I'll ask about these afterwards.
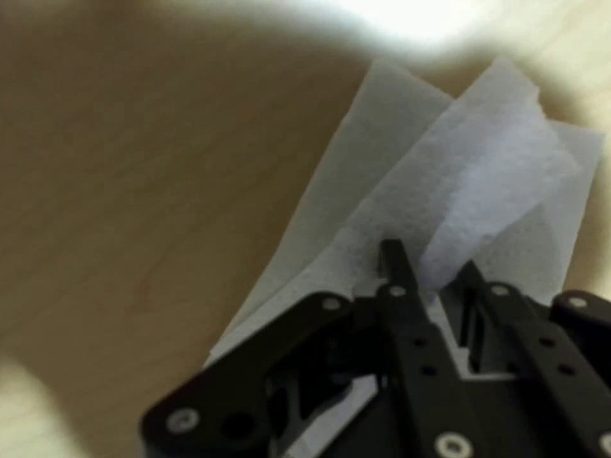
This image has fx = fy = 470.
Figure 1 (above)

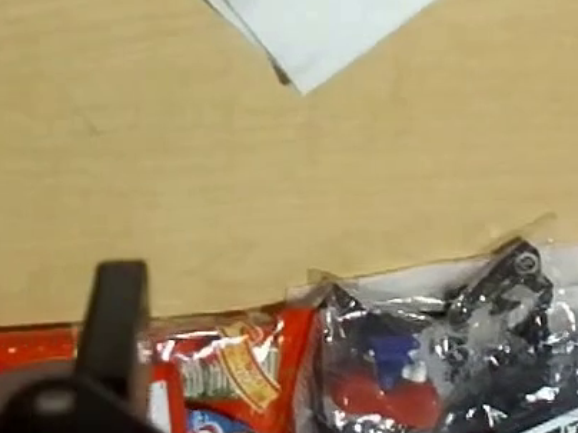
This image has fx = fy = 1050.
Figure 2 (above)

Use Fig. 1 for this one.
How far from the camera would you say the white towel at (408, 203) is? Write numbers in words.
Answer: Sixteen centimetres.
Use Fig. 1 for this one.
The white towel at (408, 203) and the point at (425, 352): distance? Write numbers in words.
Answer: Seven centimetres.
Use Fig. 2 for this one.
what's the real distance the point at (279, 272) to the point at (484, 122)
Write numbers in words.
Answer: Fourteen centimetres.
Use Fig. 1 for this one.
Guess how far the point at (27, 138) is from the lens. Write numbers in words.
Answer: Sixteen centimetres.
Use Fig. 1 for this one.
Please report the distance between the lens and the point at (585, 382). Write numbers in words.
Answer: Eight centimetres.
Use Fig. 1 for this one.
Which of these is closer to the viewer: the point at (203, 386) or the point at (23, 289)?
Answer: The point at (203, 386).
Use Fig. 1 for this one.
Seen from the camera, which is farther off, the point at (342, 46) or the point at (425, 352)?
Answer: The point at (342, 46).
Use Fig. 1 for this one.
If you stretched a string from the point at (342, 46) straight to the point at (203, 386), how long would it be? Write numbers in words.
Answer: Eleven centimetres.
